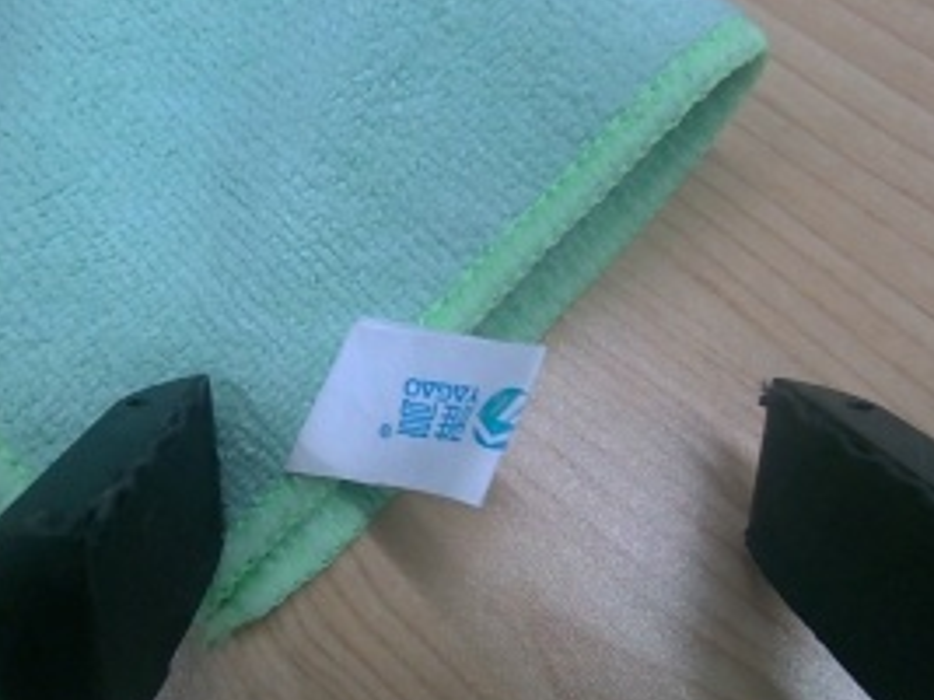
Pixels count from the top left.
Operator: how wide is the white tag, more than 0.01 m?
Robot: Yes
